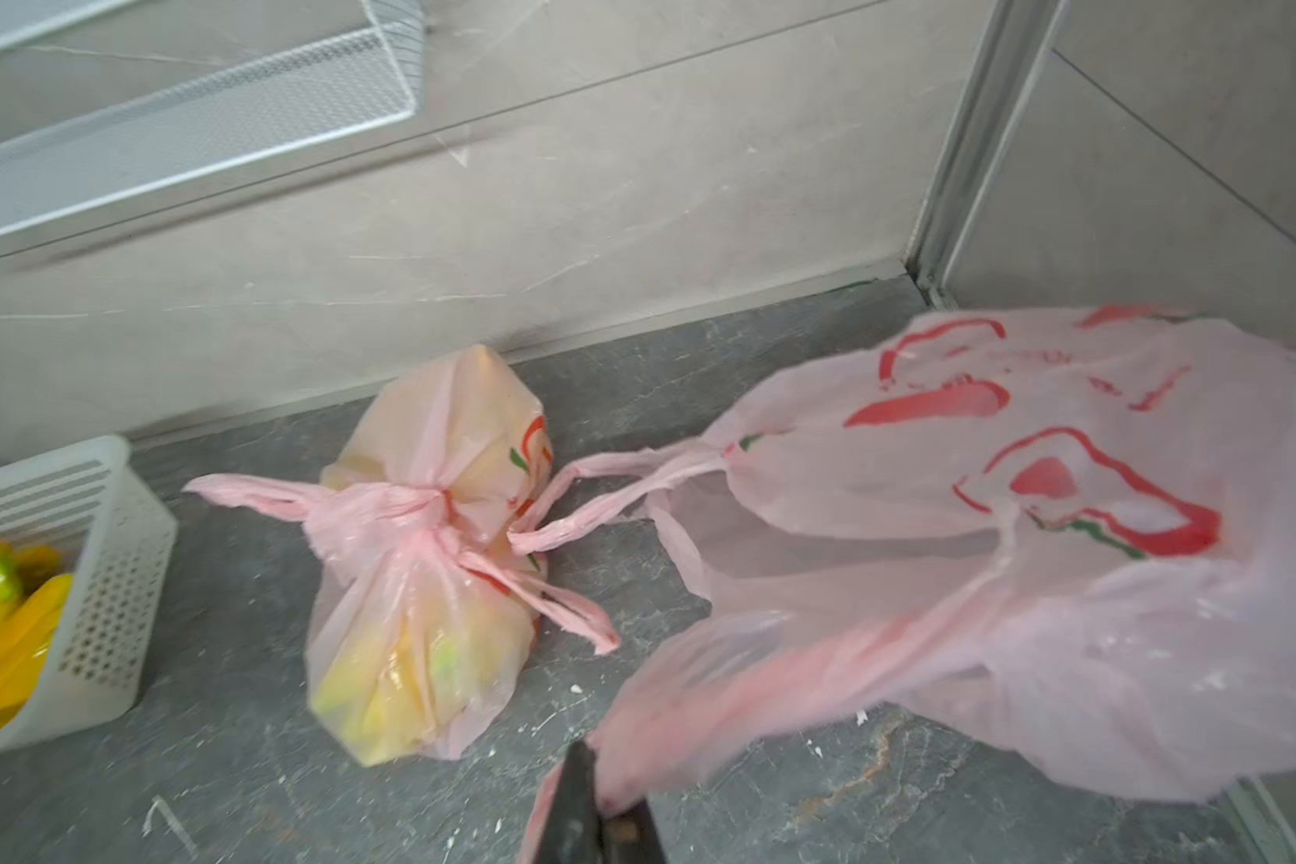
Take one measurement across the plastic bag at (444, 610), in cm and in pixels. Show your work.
Physical span ≈ 22.6 cm
Edges: (355, 430), (496, 714)
Apparent span = √((496 − 355)² + (714 − 430)²) = 317 px
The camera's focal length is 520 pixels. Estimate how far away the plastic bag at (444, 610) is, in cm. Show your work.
Depth = focal length × physical span / apparent span = 520 × 22.6 / 317 = 37.1 cm
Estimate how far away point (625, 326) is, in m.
0.588
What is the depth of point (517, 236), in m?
0.500
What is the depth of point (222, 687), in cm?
46.6
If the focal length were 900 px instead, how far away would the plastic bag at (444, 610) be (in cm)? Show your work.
Depth = focal length × physical span / apparent span = 900 × 22.6 / 317 = 64.2 cm
